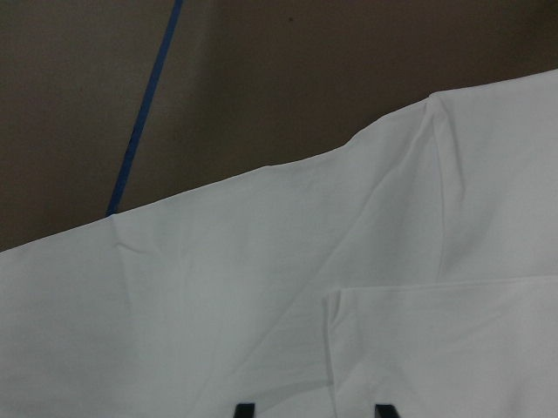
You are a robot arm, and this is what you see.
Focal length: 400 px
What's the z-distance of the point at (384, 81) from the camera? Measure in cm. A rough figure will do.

I'd say 32 centimeters.

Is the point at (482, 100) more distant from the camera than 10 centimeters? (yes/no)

yes

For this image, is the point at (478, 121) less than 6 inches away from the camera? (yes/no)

no

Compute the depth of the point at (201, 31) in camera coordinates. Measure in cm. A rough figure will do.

Maybe 38 centimeters.

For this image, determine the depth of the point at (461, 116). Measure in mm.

It's roughly 293 millimeters from the lens.

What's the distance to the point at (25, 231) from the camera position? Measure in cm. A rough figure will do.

It's about 36 centimeters away.

